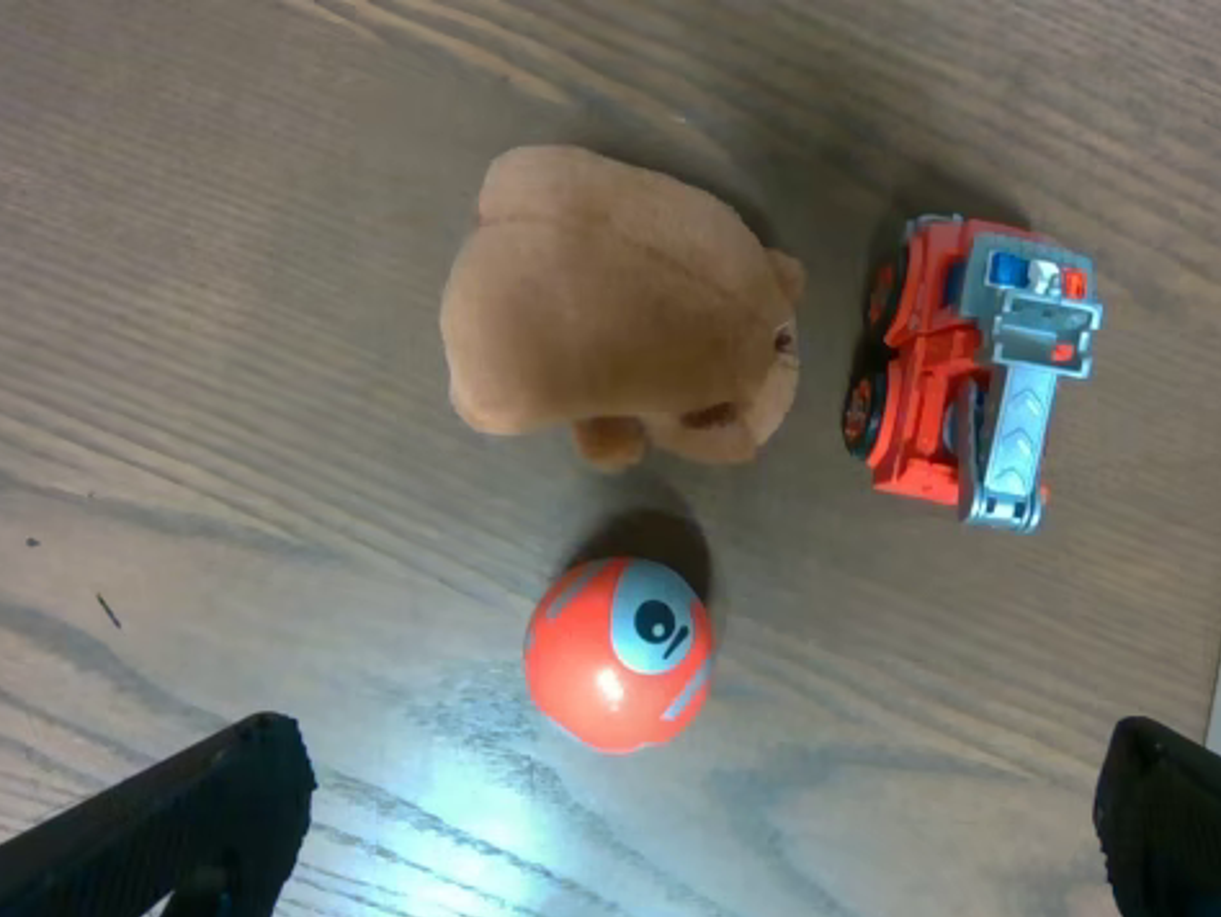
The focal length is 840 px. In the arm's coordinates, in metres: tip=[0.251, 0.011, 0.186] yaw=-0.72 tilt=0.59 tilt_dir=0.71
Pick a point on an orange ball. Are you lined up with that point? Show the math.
Orange ball: pixel (619, 640)
Spot straight below the gripper: (639, 648)
Error right in the image: about -0.006 m
Error up in the image: about 0.003 m
Image right, in the arm's axes = (cos(yaw), sin(yaw)) = (cos(-0.72), sin(-0.72)) = (0.752, -0.659)
Image up, in the arm's axes = (-sin(yaw), cos(yaw)) = (0.659, 0.752)
Move = error right * image right + error up * image up = -0.006 * (0.752, -0.659) + 0.003 * (0.659, 0.752) = (-0.003, 0.006) m
Target = tip + move = (0.251, 0.011) + (-0.003, 0.006) = (0.248, 0.017) m
Length of the move = sqrt((-0.003)^2 + 0.006^2) = 0.007 m
Lined up (within 0.02 m)? 0.007 < 0.02, so yes
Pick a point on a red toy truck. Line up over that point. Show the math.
Red toy truck: pixel (985, 310)
Spot straight below the gripper: (639, 648)
Error right in the image: about 0.095 m
Error up in the image: about 0.095 m
Image right, in the arm's axes = (cos(yaw), sin(yaw)) = (cos(-0.72), sin(-0.72)) = (0.752, -0.659)
Image up, in the arm's axes = (-sin(yaw), cos(yaw)) = (0.659, 0.752)
Move = error right * image right + error up * image up = 0.095 * (0.752, -0.659) + 0.095 * (0.659, 0.752) = (0.134, 0.009) m
Target = tip + move = (0.251, 0.011) + (0.134, 0.009) = (0.385, 0.020) m
Length of the move = sqrt(0.134^2 + 0.009^2) = 0.134 m
Lined up before the move (within 0.02 m)? 0.134 >= 0.02, so no
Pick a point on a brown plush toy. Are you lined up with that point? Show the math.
Brown plush toy: pixel (619, 292)
Spot straight below the gripper: (639, 648)
Error right in the image: about -0.007 m
Error up in the image: about 0.092 m
Image right, in the arm's axes = (cos(yaw), sin(yaw)) = (cos(-0.72), sin(-0.72)) = (0.752, -0.659)
Image up, in the arm's axes = (-sin(yaw), cos(yaw)) = (0.659, 0.752)
Move = error right * image right + error up * image up = -0.007 * (0.752, -0.659) + 0.092 * (0.659, 0.752) = (0.055, 0.074) m
Target = tip + move = (0.251, 0.011) + (0.055, 0.074) = (0.306, 0.085) m
Length of the move = sqrt(0.055^2 + 0.074^2) = 0.092 m
Lined up (within 0.02 m)? 0.092 >= 0.02, so no
